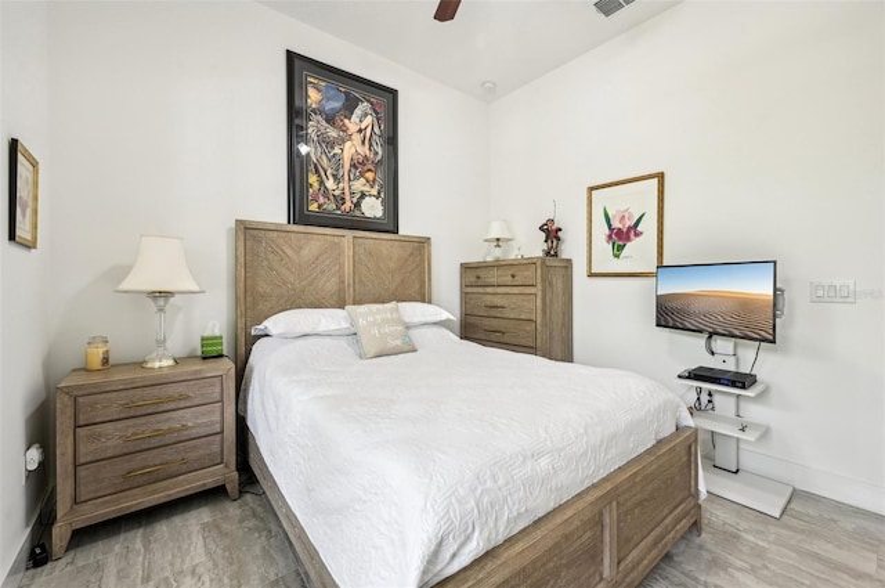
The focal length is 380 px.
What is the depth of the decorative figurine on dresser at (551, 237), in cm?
325.6
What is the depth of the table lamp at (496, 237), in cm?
352.3
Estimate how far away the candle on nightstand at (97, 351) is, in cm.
189.3
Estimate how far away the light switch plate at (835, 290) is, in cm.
203.1
